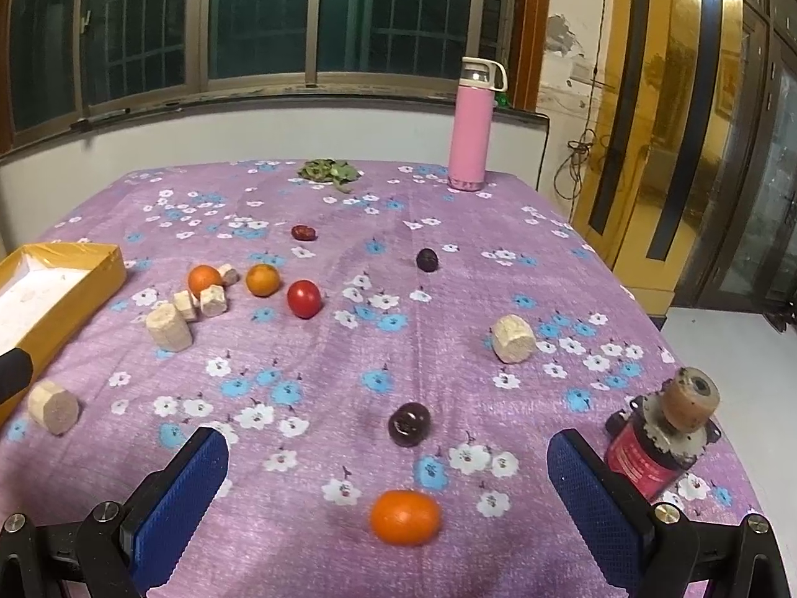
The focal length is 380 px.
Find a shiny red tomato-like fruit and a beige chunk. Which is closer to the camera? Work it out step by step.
Shiny red tomato-like fruit: at (303, 293), depth ≈ 30.9 cm
Beige chunk: at (513, 340), depth ≈ 27.1 cm
Comparison: 27.1 < 30.9
Closer to the camera: beige chunk
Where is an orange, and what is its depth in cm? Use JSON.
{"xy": [404, 517], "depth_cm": 15.9}
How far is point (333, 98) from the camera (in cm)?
117.5
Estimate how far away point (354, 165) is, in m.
0.70
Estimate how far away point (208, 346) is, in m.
0.27
